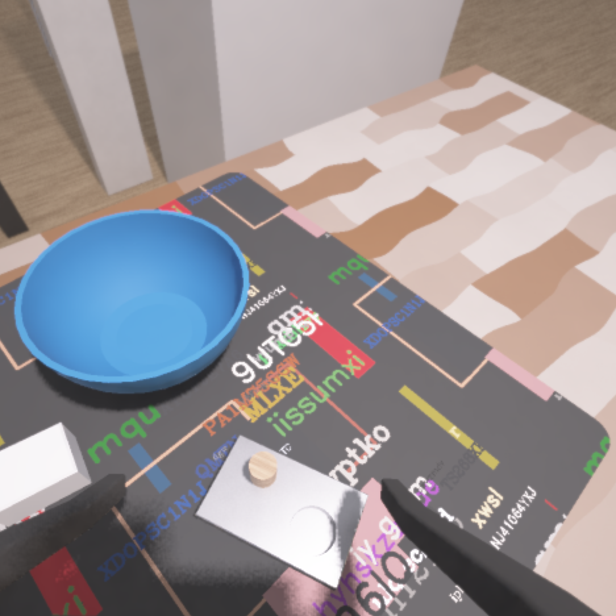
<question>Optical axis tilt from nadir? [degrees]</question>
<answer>39°</answer>
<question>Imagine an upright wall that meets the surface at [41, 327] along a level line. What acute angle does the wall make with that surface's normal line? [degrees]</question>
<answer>72°</answer>
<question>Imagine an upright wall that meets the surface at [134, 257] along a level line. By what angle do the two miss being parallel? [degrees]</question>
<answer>30°</answer>
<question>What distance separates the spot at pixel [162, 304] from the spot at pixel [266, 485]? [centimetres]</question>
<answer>13.4 centimetres</answer>
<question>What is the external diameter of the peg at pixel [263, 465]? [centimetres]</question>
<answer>1.3 centimetres</answer>
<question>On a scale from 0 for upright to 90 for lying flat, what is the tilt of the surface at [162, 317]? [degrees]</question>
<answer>90°</answer>
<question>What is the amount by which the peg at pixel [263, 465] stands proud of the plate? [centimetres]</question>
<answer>1.4 centimetres</answer>
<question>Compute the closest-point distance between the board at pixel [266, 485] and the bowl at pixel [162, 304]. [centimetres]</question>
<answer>3.8 centimetres</answer>
